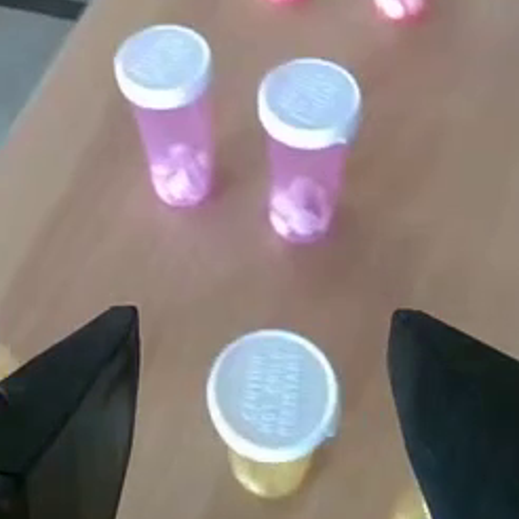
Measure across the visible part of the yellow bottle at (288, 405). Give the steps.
Actual span ≈ 2.6 cm
Edge pixels: (219, 435), (339, 383)
Apparent span = √((339 - 219)² + (435 - 383)²) = 131 px
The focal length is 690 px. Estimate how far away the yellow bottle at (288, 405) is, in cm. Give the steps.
Distance = focal length × actual span / apparent span = 690 × 2.6 / 131 = 13.7 cm
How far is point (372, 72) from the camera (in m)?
0.263
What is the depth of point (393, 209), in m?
0.231
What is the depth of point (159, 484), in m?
0.191
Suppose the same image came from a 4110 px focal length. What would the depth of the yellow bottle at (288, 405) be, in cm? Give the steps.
Distance = focal length × actual span / apparent span = 4110 × 2.6 / 131 = 81.6 cm
